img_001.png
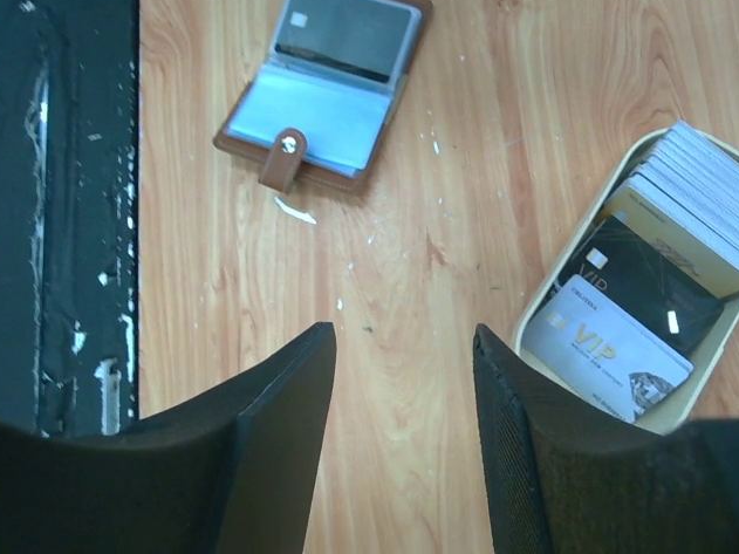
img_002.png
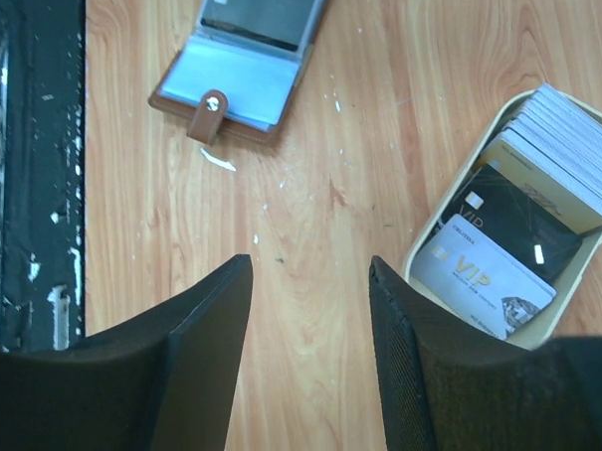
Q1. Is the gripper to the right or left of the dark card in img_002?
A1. Left

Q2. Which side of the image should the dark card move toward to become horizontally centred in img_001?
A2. Left

